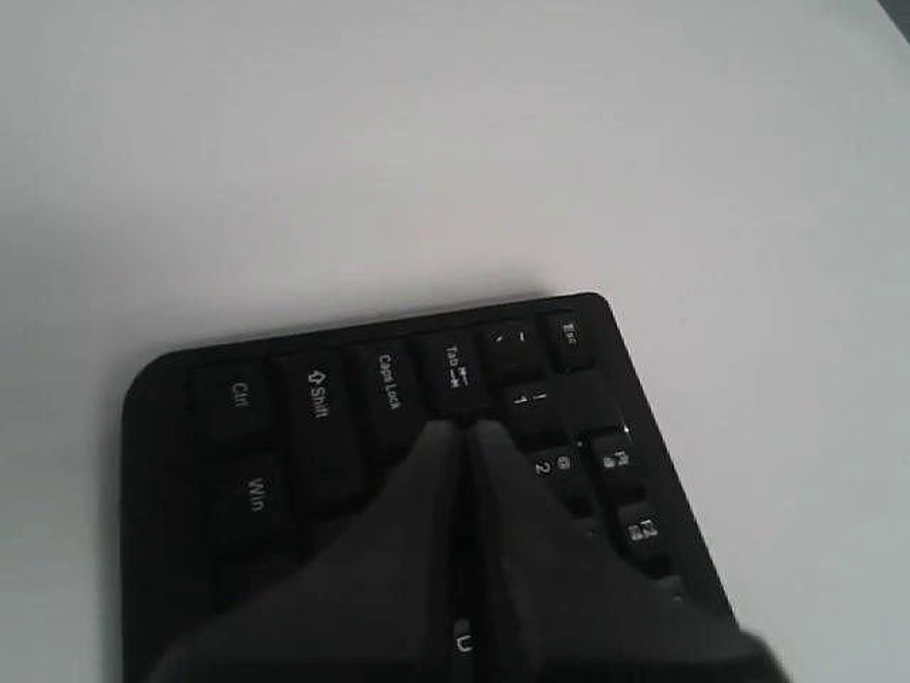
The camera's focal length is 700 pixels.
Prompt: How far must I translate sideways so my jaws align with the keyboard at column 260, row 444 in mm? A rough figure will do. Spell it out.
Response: left: forty-eight millimetres

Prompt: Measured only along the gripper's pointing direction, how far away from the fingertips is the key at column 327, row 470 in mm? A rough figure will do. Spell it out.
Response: forty-six millimetres

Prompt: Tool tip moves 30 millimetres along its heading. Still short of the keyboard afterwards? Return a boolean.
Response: true

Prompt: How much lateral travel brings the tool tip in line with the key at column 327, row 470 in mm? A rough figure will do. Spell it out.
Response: left: thirty-two millimetres

